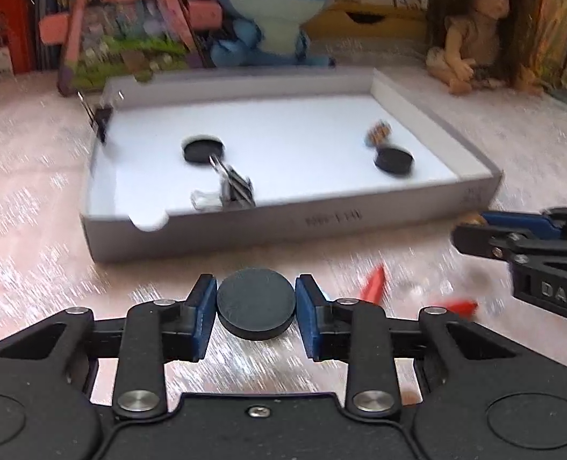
Given the spot at x=125, y=153 and the shallow grey box located at x=287, y=223, return the one closer to the camera.
Answer: The shallow grey box located at x=287, y=223
Depth estimate for the spot at x=531, y=334, please. No need to be exact.
Answer: About 21 cm
depth check: the spot at x=397, y=240 vs the spot at x=263, y=66, which is farther
Answer: The spot at x=263, y=66
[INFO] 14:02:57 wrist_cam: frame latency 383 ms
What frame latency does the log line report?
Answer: The log line reports a frame latency of 383 ms.
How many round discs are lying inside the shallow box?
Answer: There are two round discs inside the box.
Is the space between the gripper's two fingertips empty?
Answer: No, something is there.
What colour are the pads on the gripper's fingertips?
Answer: The fingertip pads are blue.
What distance is the spot at x=449, y=135 from the camera at? No need to be exact.
Answer: About 34 cm
